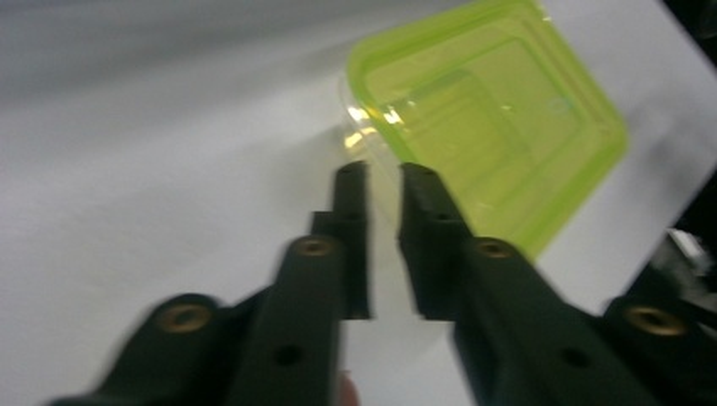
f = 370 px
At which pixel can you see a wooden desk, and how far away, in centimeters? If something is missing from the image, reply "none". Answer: none
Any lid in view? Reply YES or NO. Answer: YES.
